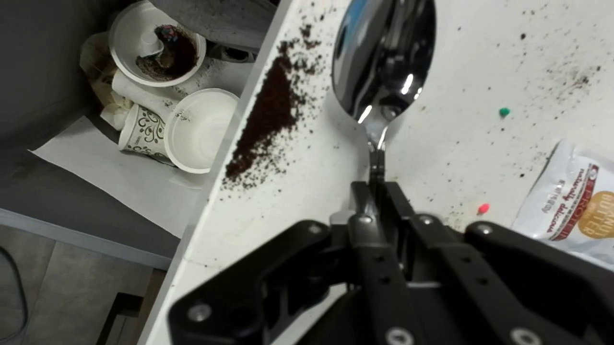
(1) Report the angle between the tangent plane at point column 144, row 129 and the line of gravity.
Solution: About 81 degrees.
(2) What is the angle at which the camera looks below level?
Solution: About 66 degrees.
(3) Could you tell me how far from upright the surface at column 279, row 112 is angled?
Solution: About 89 degrees.
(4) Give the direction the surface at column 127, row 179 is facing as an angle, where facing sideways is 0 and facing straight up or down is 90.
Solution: About 8 degrees.
